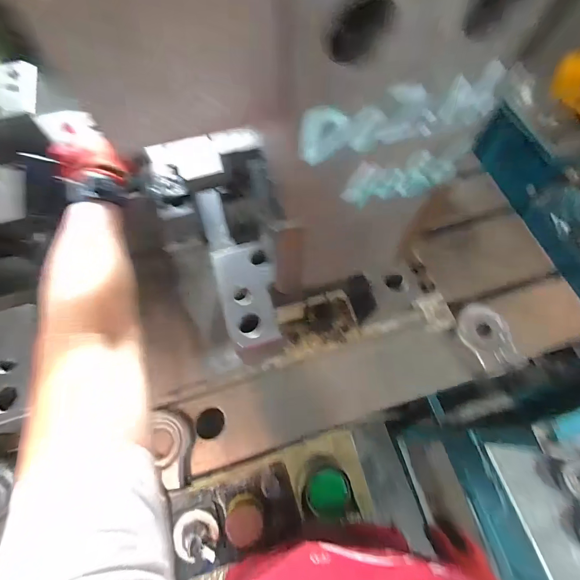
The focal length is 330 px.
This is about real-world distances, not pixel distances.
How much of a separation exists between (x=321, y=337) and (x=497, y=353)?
309mm

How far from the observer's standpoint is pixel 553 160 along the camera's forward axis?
1.315 metres

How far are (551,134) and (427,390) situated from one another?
1424 mm

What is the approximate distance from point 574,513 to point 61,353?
3.760 feet

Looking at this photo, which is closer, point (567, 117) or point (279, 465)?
point (279, 465)

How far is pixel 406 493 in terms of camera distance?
3.557 feet

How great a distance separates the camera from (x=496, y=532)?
782 mm

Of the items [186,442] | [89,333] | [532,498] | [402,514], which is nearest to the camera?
[89,333]

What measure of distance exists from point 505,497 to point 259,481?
55.4cm

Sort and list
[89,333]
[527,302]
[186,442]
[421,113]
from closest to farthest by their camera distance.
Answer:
1. [421,113]
2. [89,333]
3. [186,442]
4. [527,302]

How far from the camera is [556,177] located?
135.2 cm

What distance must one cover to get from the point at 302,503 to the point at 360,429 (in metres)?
0.775

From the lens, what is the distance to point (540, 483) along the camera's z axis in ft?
2.789

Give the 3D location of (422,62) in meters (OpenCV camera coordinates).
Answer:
(0.047, -0.081, 0.112)

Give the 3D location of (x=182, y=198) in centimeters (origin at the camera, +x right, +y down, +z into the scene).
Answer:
(-16.4, -14.1, 49.9)

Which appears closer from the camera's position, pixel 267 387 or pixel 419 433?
pixel 267 387

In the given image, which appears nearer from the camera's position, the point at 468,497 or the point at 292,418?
the point at 292,418

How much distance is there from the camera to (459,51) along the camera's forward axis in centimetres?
11.4

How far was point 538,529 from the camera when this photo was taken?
83.1 centimetres

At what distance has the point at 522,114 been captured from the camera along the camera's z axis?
1.545 m

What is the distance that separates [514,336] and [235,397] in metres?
0.612

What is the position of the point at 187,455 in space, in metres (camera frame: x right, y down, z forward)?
(-0.161, 0.259, 0.528)

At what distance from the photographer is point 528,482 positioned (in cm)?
86.1
